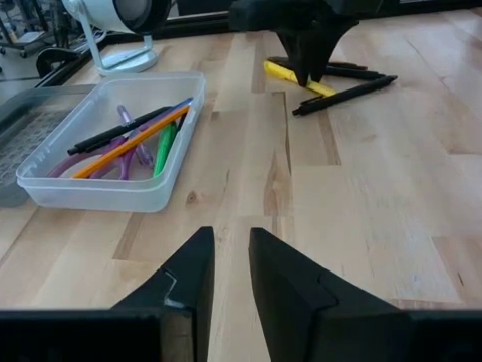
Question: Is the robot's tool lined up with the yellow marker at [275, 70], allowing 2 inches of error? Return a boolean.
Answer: False

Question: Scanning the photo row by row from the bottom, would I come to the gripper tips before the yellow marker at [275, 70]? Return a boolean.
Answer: True.

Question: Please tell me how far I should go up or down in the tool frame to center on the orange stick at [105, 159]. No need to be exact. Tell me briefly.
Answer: Move the gripper 1 inch down.

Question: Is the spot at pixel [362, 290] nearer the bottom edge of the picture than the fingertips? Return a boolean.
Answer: True.

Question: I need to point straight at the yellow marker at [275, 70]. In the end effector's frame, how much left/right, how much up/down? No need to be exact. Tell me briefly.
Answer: Move 3 inches right and 2 inches up.

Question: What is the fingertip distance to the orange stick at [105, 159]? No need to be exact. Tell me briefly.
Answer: I'd put it at 8 inches.

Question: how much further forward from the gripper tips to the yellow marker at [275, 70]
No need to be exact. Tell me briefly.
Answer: 15 inches ahead.

